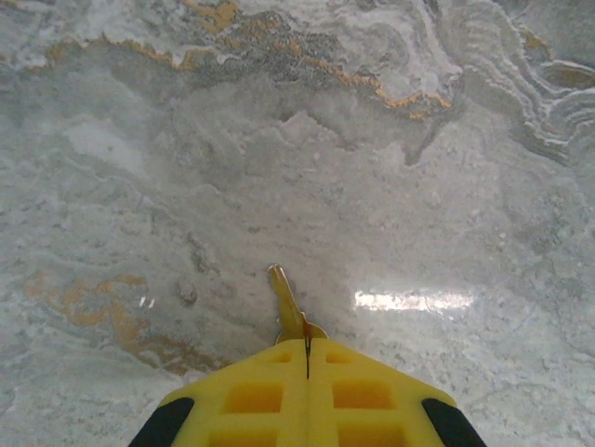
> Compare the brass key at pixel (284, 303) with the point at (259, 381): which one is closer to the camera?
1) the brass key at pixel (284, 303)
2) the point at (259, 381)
2
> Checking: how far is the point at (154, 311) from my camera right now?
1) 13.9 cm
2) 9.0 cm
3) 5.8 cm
2
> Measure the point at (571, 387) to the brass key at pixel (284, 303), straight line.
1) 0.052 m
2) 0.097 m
2
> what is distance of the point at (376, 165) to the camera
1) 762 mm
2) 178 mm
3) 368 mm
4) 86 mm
4
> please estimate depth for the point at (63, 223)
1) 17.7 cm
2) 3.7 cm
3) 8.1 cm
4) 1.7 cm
3
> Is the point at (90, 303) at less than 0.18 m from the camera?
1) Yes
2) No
1
